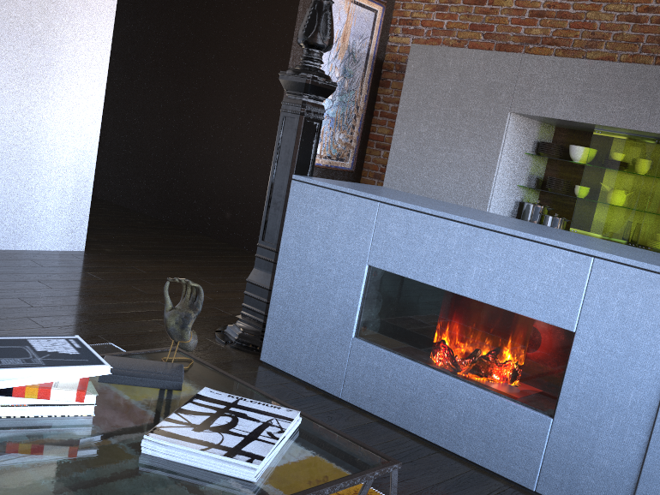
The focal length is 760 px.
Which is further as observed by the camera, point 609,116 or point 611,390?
point 609,116

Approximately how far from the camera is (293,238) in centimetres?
323

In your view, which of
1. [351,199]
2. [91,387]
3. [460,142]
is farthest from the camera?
[460,142]

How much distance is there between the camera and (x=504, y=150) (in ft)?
17.0

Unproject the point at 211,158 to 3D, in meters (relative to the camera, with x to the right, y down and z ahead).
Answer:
(-1.00, -0.75, 6.53)

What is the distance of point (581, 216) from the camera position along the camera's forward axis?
5.10 meters

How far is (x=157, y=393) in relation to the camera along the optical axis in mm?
1675

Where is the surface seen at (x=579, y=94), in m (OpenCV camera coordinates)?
(1.58, -0.97, 4.79)

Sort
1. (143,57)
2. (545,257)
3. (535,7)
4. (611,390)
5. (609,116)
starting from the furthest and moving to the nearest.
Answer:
(143,57), (535,7), (609,116), (545,257), (611,390)

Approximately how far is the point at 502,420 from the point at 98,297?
2.28 metres

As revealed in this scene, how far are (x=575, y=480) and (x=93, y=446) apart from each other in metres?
1.62

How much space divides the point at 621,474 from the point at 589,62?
318 cm

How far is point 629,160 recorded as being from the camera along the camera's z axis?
4896mm

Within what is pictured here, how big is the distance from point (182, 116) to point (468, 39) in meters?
2.55

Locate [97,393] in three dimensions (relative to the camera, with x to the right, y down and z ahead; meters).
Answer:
(-0.45, 0.29, 1.50)

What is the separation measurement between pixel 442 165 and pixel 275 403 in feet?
13.0

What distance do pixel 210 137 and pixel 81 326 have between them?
339 centimetres

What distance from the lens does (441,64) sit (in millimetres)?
5492

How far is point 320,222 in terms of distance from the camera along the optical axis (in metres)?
3.13

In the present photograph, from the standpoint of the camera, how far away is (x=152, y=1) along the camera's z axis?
711 cm

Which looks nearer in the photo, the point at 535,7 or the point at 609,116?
the point at 609,116

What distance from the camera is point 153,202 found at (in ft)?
23.2

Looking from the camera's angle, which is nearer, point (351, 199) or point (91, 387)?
point (91, 387)
